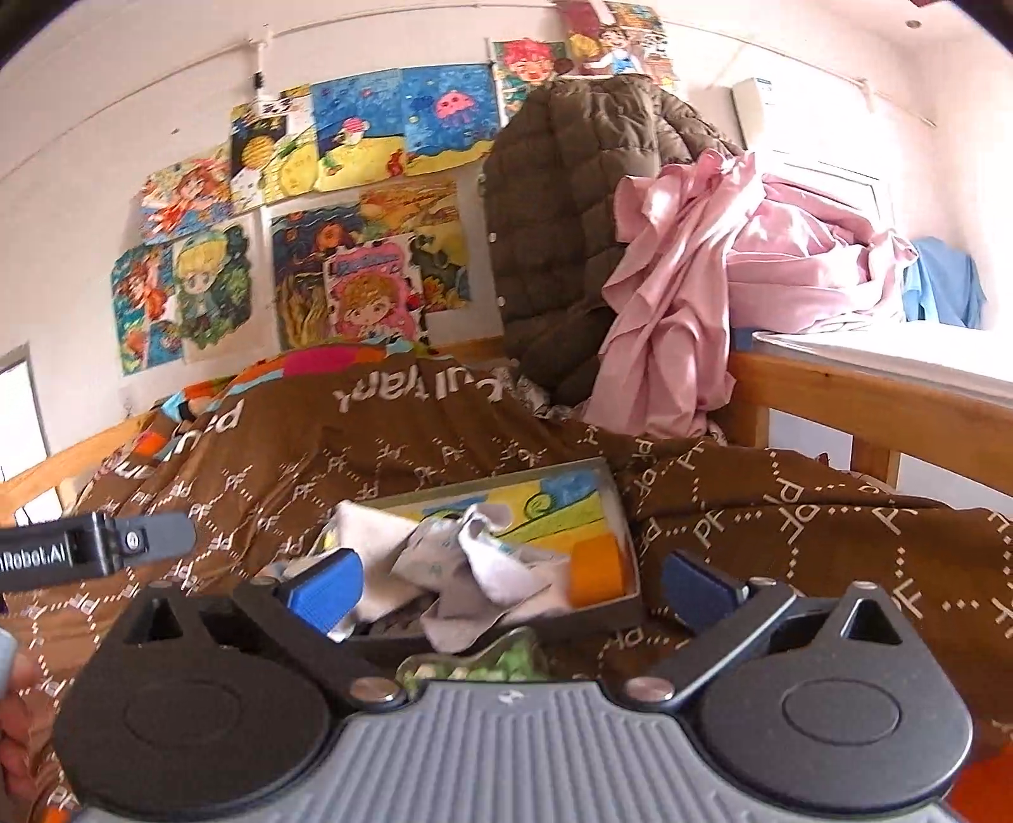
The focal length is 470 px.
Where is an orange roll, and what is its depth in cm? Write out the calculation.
Pixel: (596, 567)
Endpoints: (568, 576), (623, 563)
Span in the image = sqrt((623 - 568)^2 + (576 - 563)^2) = 57 px
Real span ≈ 4.5 cm
Distance = focal length * real span / span in the image = 470 * 4.5 / 57 = 37.1 cm
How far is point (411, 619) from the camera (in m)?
0.37
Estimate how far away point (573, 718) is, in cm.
5.1
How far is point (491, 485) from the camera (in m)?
0.59
